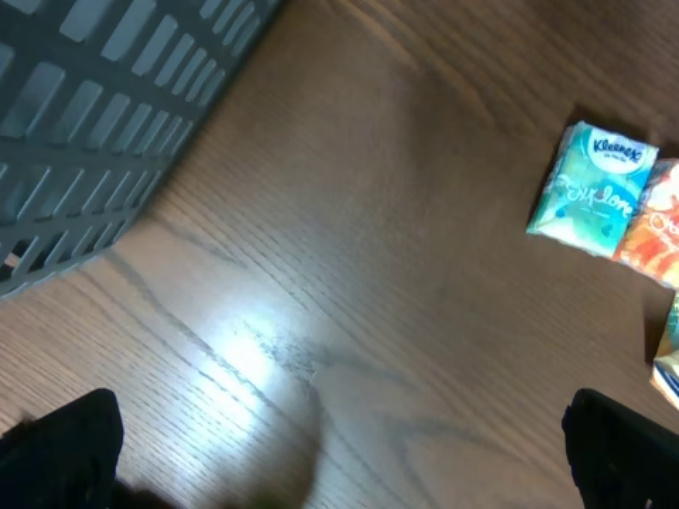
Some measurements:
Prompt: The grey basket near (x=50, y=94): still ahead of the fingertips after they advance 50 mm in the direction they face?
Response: yep

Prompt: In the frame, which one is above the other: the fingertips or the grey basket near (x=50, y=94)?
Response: the grey basket near (x=50, y=94)

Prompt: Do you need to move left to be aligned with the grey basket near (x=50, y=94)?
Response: yep

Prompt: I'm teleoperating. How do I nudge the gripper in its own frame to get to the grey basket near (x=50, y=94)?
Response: 96 mm to the left, 54 mm up, 89 mm forward

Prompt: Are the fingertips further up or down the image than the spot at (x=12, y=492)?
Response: up

